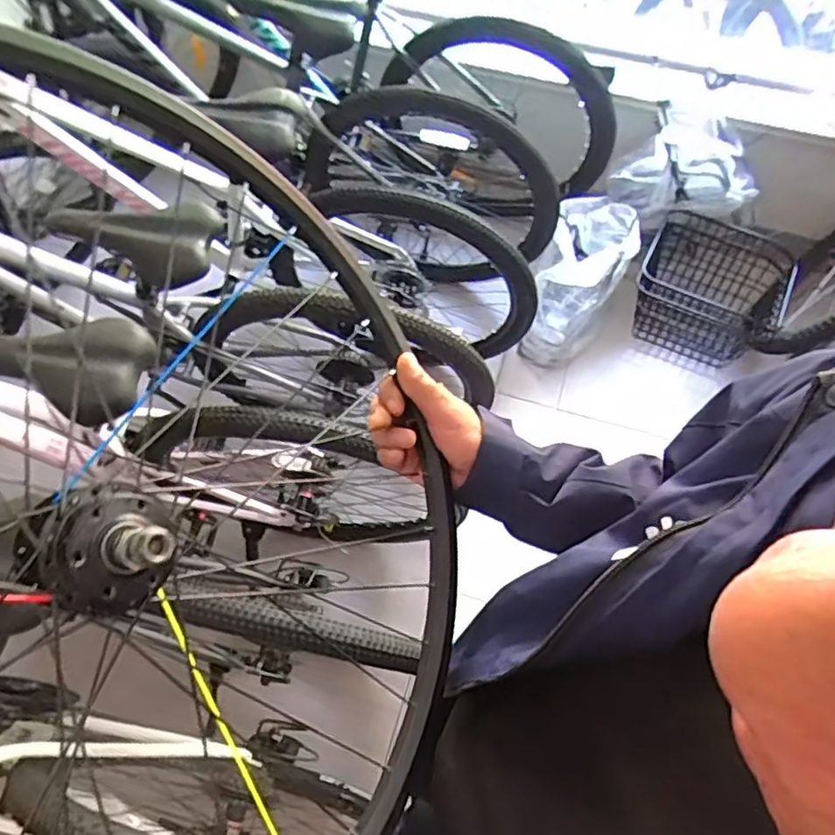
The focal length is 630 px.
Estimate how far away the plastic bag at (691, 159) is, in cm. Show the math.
Edges: (605, 189), (758, 189)
Real size ~ 40.4 cm
Size in pixels = 758 - 605 = 153 px
Depth = focal length * real size / size in pixels = 630 * 40.4 / 153 = 166.4 cm
